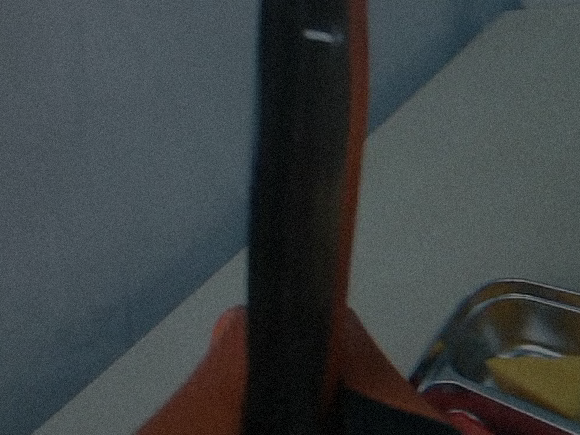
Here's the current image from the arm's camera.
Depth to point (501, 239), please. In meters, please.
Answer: around 0.563 meters
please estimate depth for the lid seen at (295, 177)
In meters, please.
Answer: around 0.073 meters
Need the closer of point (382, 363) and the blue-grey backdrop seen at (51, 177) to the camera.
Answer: point (382, 363)
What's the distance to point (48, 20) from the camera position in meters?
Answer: around 0.577 meters
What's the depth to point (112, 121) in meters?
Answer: around 0.646 meters
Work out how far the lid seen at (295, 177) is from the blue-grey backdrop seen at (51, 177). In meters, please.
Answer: around 0.606 meters
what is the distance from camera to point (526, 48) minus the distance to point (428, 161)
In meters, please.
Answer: around 0.151 meters
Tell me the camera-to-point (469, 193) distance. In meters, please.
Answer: around 0.641 meters
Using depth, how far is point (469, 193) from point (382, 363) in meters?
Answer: around 0.580 meters
